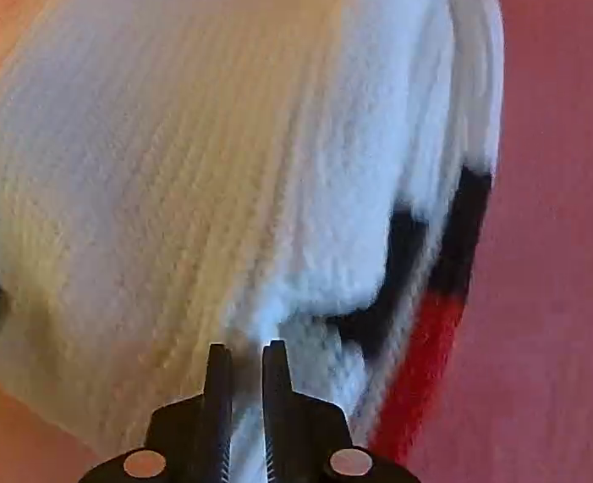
[request] distance from camera to the surface at (279,21)?
A: 12.3 centimeters
B: 17.8 centimeters
[reply] B
[request] How far from the camera would you say the surface at (145,280) is?
A: 14.4 centimeters
B: 6.8 centimeters
C: 64.1 centimeters
D: 30.4 centimeters
[reply] A
[request] For this image, is the camera closer to the surface at (125,168) or not, when compared with the surface at (510,207)?
A: Yes
B: No
[reply] A
[request] depth from camera for the surface at (514,32)
A: 112.8 centimeters
B: 25.9 centimeters
C: 54.1 centimeters
D: 235.5 centimeters
[reply] B
[request] distance the surface at (382,349) and the surface at (510,207)
A: 23.6 centimeters
B: 11.1 centimeters
[reply] B
